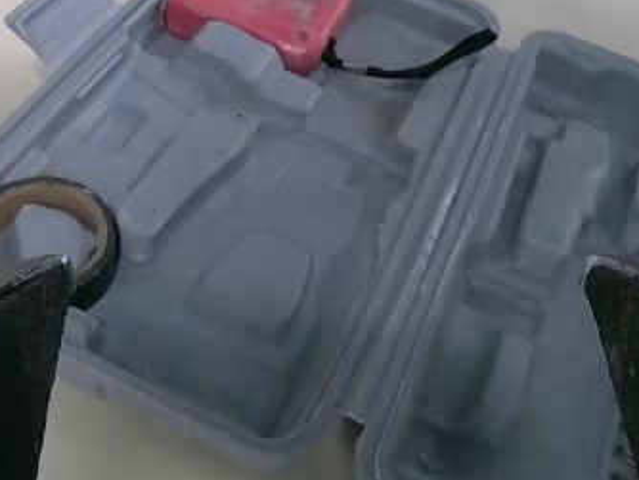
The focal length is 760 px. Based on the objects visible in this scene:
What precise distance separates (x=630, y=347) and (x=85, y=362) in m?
0.121

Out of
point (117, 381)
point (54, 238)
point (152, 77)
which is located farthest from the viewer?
point (152, 77)

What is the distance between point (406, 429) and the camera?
0.599 ft

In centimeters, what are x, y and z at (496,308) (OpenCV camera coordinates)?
(4.9, 1.9, 21.3)

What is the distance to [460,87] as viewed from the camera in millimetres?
261

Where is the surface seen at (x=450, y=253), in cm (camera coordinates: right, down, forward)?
(3.6, 0.4, 21.5)

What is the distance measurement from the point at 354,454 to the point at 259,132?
105mm

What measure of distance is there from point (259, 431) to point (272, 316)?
3.3cm

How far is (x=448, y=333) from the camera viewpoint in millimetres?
204

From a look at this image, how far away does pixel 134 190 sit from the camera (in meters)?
0.211

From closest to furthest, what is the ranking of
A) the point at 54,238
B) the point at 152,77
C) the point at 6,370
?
1. the point at 6,370
2. the point at 54,238
3. the point at 152,77

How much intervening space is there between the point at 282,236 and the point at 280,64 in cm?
6.9

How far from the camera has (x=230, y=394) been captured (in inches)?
7.22

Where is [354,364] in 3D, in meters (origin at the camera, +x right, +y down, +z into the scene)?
(0.008, 0.031, 0.190)

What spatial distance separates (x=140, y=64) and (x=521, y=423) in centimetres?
16.2

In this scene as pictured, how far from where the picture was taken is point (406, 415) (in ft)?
0.594

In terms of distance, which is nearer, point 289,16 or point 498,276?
point 498,276

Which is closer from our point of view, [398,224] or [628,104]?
[398,224]

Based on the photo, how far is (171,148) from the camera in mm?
223

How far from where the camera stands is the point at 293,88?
9.80 inches

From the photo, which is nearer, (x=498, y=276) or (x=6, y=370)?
(x=6, y=370)

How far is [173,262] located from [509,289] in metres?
0.095

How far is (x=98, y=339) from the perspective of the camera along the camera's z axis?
186 mm
